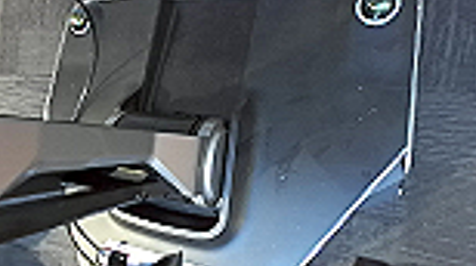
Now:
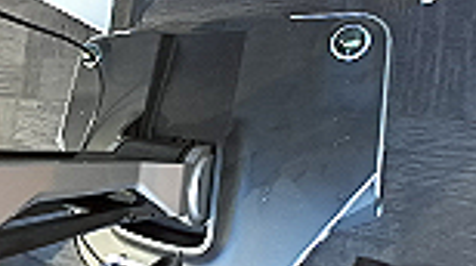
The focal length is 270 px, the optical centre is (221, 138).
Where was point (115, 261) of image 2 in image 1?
[115, 248]
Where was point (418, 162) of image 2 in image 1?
[428, 137]
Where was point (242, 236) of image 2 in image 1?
[259, 217]
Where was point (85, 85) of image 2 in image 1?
[74, 53]
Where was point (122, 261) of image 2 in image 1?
[122, 248]
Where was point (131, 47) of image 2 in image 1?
[125, 14]
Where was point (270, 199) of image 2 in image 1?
[289, 177]
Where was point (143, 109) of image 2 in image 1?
[143, 81]
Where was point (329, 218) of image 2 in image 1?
[354, 195]
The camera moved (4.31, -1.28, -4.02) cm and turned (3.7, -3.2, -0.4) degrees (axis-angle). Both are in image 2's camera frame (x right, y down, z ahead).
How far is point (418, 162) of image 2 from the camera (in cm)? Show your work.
In image 1: (428, 137)
Lens distortion: small
Corrected for the turn = (428, 137) rotated by (-3.7, 3.2, 0.4) degrees = (453, 156)
Disparity in x = 453 - 418 = 35 px
Pixels from centre = 453 - 221 = 232 px
Depth = (focal length × move right - pixels from centre × move ahead) / disparity = (270 × 4.31 - 232 × (-4.02)) / 35 = (1163.7 - (-932.64)) / 35 = 2096.34 / 35 = 59.9 cm
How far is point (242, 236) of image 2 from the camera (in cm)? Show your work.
In image 1: (259, 217)
Lens distortion: small
Corrected for the turn = (259, 217) rotated by (-3.7, 3.2, 0.4) degrees = (275, 238)
Disparity in x = 275 - 242 = 33 px
Pixels from centre = 275 - 221 = 54 px
Depth = (focal length × move right - pixels from centre × move ahead) / disparity = (270 × 4.31 - 54 × (-4.02)) / 33 = (1163.7 - (-217.08)) / 33 = 1380.78 / 33 = 41.8 cm
